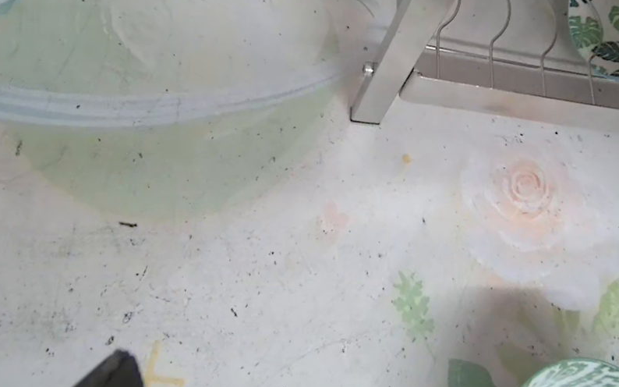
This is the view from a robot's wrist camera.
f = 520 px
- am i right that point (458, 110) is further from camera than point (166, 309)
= yes
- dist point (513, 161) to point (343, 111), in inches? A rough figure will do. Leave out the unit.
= 5
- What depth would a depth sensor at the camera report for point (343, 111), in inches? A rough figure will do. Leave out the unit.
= 14
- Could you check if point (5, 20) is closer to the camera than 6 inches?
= no
